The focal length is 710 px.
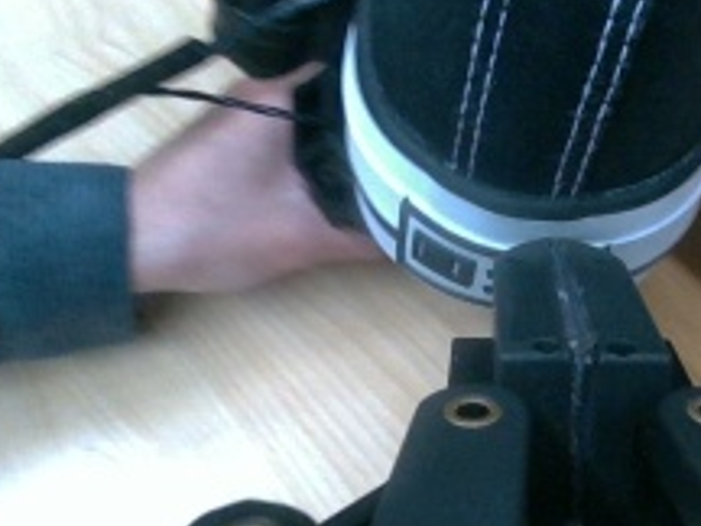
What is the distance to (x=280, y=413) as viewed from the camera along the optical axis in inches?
12.74

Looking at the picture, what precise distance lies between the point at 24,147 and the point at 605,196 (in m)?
0.239

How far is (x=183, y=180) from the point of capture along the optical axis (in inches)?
11.22

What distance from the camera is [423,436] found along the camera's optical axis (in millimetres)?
70

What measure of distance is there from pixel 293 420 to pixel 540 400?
254mm

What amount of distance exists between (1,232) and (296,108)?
0.111 meters

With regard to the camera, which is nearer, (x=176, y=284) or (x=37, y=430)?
(x=176, y=284)

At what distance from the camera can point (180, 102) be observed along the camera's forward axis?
0.428m

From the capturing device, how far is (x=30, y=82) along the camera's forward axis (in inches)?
17.48

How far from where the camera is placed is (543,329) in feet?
0.272

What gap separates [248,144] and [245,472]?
0.138m

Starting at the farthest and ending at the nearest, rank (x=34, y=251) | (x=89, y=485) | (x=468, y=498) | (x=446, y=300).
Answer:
1. (x=446, y=300)
2. (x=89, y=485)
3. (x=34, y=251)
4. (x=468, y=498)

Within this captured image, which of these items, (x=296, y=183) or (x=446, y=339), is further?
(x=446, y=339)

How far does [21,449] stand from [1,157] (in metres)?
0.124

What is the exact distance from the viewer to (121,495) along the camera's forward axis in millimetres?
313

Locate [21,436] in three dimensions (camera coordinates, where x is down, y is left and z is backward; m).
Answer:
(0.075, 0.138, -0.332)

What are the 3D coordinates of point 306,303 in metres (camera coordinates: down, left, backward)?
(0.020, 0.019, -0.351)

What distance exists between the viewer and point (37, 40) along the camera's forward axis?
462 mm

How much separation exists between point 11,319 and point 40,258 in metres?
0.026

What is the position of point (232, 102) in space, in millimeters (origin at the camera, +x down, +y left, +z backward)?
(-62, 44, -286)

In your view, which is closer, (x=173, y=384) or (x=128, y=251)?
(x=128, y=251)

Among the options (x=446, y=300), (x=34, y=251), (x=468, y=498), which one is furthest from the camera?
(x=446, y=300)

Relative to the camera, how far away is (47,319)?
11.22 inches
